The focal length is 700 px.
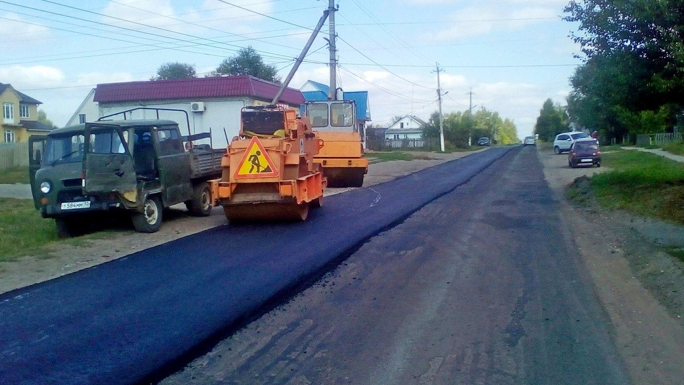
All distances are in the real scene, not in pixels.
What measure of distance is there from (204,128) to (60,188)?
28.4 meters

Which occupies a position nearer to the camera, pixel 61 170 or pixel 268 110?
pixel 61 170

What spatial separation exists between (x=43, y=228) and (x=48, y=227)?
0.18 metres

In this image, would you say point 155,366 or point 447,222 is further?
point 447,222

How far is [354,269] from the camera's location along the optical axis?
9408 mm

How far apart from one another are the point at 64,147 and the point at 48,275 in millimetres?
4834

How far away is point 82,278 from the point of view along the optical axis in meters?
9.11

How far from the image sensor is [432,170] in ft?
117

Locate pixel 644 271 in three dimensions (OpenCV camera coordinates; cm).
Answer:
(394, 103, 908)

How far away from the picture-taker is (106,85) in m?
43.6

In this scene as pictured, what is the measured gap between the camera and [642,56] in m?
17.1

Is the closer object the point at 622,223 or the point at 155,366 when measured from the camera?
the point at 155,366

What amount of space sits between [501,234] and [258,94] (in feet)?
98.0

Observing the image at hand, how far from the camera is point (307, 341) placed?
20.9ft

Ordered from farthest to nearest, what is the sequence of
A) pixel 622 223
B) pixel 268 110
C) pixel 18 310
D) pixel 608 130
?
pixel 608 130, pixel 268 110, pixel 622 223, pixel 18 310

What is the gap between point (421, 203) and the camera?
58.7 feet

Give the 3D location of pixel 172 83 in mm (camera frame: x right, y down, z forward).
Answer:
(-10277, -6602, 42025)

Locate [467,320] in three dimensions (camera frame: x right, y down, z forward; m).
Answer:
(1.25, 1.27, 6.93)

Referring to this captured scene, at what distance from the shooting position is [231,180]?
45.9 feet

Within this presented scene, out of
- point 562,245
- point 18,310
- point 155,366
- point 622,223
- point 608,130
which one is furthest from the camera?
point 608,130

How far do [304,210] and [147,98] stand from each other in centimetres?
2997

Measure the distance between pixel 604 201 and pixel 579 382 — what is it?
12.7 metres

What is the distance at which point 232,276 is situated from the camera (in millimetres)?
9078
